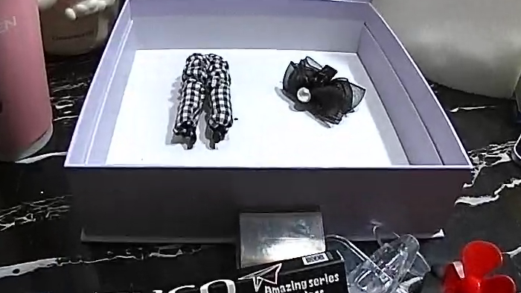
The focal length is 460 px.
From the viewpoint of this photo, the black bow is 13.3 in away.
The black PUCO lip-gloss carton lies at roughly 7.5 in from the camera.
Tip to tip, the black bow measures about 2.4 in.
